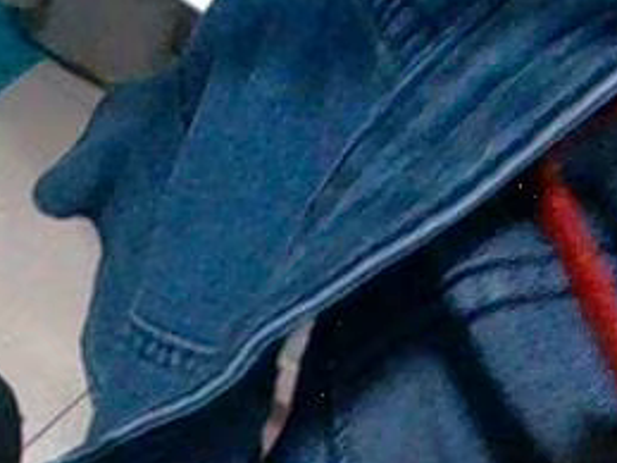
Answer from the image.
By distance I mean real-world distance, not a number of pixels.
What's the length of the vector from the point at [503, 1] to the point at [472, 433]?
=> ~71 mm
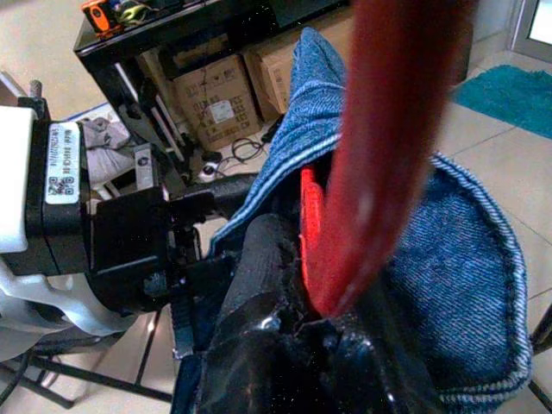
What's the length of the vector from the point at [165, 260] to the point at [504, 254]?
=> ~120 mm
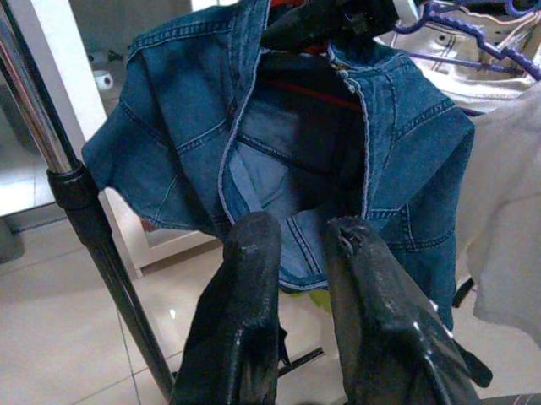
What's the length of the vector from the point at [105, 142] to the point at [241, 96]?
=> ~194 mm
